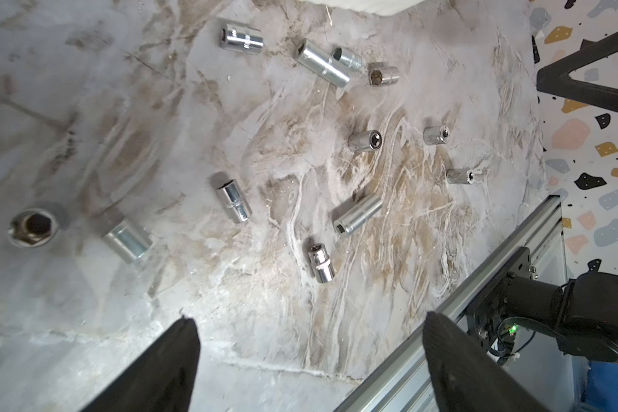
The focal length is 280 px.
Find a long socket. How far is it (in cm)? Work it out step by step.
Position in the image: (354, 218)
Edges: (337, 231), (380, 198)
Apparent size = √((380 − 337)² + (231 − 198)²) = 54 px
Real size ≈ 4.9 cm
Distance from the camera = focal length × real size / apparent size = 280 × 4.9 / 54 = 25.4 cm
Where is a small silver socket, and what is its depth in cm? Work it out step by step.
Position in the image: (242, 38)
Edges: (221, 34), (263, 43)
Apparent size = √((263 − 221)² + (43 − 34)²) = 43 px
Real size ≈ 2.7 cm
Distance from the camera = focal length × real size / apparent size = 280 × 2.7 / 43 = 17.6 cm
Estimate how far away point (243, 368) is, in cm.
19.4
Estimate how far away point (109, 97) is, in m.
0.153
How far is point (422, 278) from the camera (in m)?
0.315
